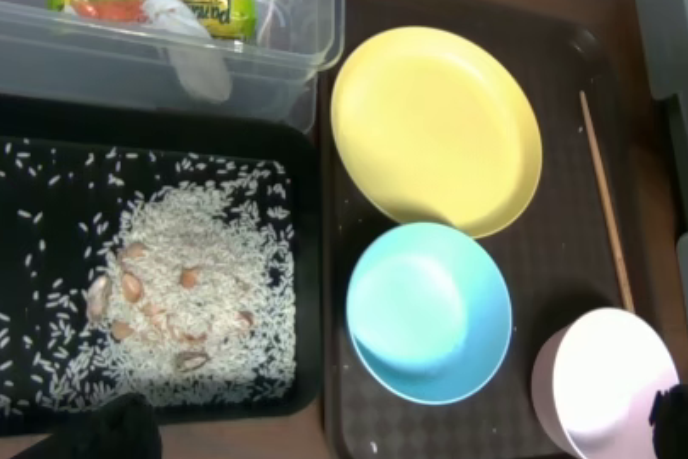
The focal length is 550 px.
Question: fingers to the brown tray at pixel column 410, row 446 how far
A. 5.8 in
B. 12.1 in
C. 2.8 in
Answer: B. 12.1 in

